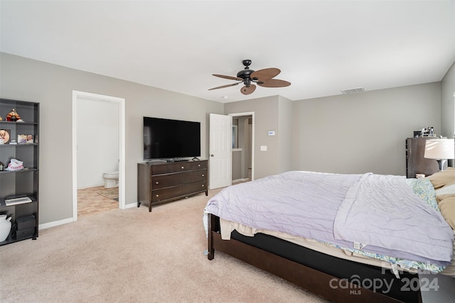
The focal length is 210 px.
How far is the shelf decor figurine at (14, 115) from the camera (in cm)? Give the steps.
Edges: (5, 118), (21, 118)
Physical size ≈ 20.4 cm
Apparent size = 21 − 5 = 16 px
Distance = focal length × physical size ÷ apparent size = 210 × 20.4 ÷ 16 = 267.8 cm
